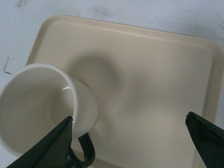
fingertip advance needed to reach the mug at pixel (x=41, y=105) - 9.5 cm
the mug at pixel (x=41, y=105) left-right relation to gripper - left
